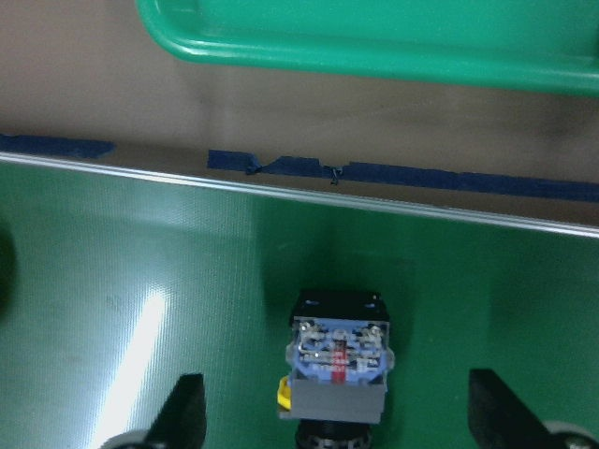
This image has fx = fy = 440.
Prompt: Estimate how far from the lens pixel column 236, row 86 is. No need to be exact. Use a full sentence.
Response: The camera sees pixel column 236, row 86 at a depth of 0.22m.

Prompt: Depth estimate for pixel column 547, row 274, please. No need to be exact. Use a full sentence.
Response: The camera sees pixel column 547, row 274 at a depth of 0.17m.

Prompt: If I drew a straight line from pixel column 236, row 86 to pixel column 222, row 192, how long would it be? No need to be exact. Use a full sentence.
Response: The direct distance between pixel column 236, row 86 and pixel column 222, row 192 works out to 0.08m.

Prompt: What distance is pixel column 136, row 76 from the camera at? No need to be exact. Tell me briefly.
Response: The depth at pixel column 136, row 76 is 0.23m.

